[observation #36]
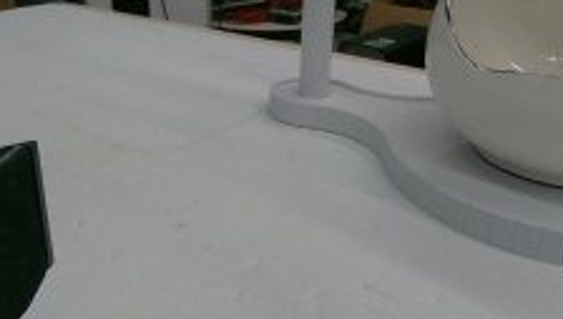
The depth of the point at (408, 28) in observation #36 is two hundred one centimetres.
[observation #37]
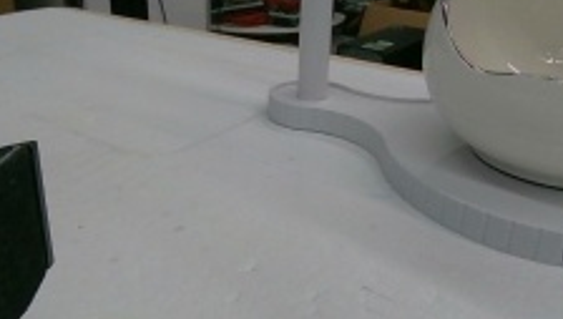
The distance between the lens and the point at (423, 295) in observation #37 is twenty-one centimetres.
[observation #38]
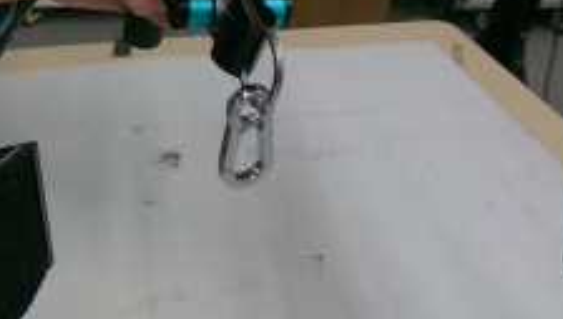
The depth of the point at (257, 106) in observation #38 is twenty centimetres.
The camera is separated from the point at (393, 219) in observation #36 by twenty-five centimetres.
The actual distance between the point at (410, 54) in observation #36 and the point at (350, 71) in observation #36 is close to one hundred forty-four centimetres.
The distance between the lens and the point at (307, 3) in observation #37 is thirty-three centimetres.
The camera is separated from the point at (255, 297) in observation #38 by thirty-six centimetres.
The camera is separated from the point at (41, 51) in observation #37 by fifty centimetres.
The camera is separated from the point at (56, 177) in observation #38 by forty-four centimetres.
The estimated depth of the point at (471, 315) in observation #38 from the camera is thirty-six centimetres.
